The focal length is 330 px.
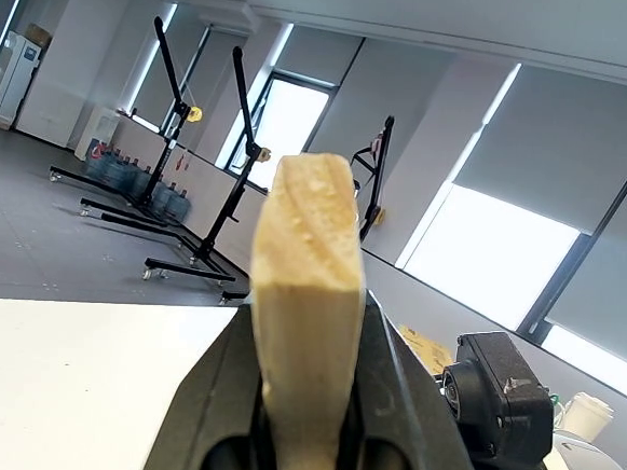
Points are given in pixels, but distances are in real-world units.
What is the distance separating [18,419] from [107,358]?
12.1 centimetres

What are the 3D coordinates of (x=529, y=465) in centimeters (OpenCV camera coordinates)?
(10.8, 11.5, 15.4)

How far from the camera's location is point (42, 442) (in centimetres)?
25.5

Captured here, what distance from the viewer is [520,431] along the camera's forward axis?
0.148 meters

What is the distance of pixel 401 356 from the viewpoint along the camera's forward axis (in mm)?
65

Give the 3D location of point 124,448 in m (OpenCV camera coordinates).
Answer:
(-0.172, 0.195, 0.287)

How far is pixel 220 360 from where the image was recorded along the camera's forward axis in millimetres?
63

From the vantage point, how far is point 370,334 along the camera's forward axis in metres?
0.068

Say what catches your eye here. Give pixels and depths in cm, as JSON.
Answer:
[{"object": "leg", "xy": [308, 290], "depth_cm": 5.2}]

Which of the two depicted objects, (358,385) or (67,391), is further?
(67,391)

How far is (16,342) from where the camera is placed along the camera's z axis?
0.339 m

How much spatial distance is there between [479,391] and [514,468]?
1.62 inches

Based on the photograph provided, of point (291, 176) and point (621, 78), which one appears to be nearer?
point (291, 176)

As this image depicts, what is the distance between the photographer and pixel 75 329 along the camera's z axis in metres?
0.404

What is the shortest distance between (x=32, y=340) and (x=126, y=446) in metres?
0.169

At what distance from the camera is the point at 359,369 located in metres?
0.061

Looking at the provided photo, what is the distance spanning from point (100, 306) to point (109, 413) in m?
0.205

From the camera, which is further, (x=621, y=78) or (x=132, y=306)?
(x=621, y=78)
